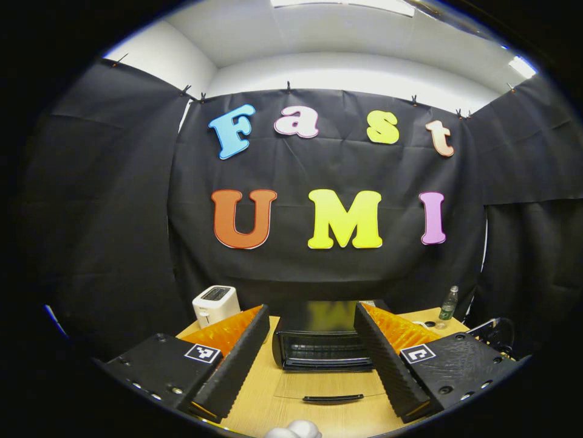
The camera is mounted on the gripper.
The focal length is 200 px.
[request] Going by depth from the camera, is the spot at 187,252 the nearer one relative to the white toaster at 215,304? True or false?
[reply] false
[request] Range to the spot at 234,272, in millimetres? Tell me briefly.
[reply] Its depth is about 798 mm.
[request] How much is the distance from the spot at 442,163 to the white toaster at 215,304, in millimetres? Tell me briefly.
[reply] Just about 1213 mm.
